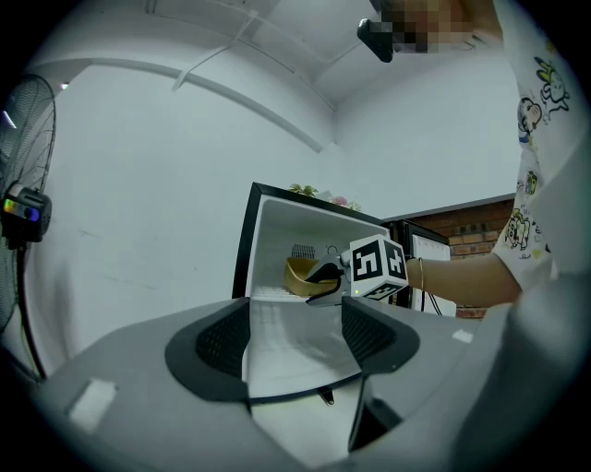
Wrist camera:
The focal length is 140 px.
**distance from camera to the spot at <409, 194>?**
That's 69.0 cm.

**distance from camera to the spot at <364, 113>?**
That's 102.1 cm.

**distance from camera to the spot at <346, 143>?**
That's 114.0 cm.

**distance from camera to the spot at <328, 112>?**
That's 130.7 cm.

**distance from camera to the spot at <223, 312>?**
That's 6.6 cm.

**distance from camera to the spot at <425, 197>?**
That's 61.3 cm.

